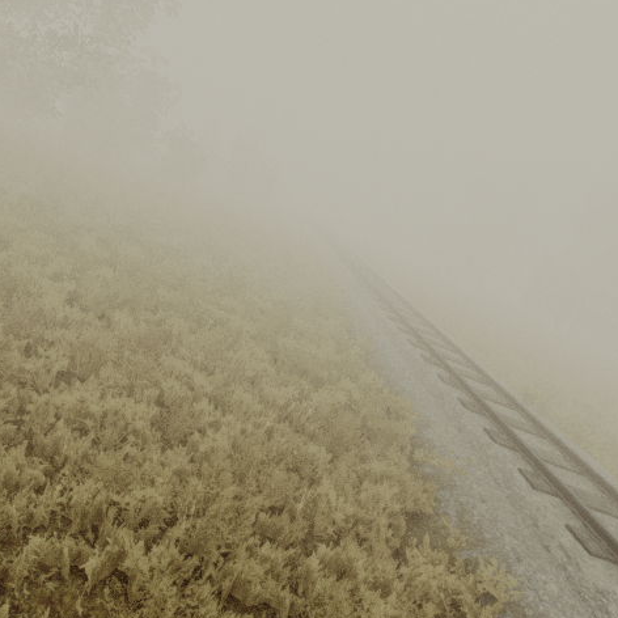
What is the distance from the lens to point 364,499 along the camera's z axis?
4992mm

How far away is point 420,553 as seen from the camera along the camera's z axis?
15.6ft

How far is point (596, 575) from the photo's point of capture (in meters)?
5.17

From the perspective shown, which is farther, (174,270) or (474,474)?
(174,270)

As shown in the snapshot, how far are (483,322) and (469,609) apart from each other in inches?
1026

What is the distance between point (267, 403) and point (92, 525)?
3466 mm

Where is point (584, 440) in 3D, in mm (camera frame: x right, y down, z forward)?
(7047, 3408, 11010)

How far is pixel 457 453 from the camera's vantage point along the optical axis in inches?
280

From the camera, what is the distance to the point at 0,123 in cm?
2073

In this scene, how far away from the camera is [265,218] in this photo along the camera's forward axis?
33589 mm

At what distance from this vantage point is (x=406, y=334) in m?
13.7

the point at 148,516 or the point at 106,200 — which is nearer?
the point at 148,516

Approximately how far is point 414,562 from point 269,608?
1.63 m

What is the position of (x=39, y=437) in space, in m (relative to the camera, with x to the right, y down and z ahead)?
(-2.72, 1.31, 4.03)

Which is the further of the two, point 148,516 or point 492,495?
point 492,495

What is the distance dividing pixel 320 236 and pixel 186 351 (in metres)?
30.1

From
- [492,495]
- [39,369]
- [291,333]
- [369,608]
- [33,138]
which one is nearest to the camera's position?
[369,608]

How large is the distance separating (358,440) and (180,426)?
8.78 feet

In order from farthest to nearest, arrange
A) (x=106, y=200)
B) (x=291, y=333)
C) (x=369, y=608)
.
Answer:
1. (x=106, y=200)
2. (x=291, y=333)
3. (x=369, y=608)

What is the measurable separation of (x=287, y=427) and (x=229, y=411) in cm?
91

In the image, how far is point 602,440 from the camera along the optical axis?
1276cm

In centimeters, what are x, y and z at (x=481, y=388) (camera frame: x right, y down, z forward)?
(452, 212, 1125)
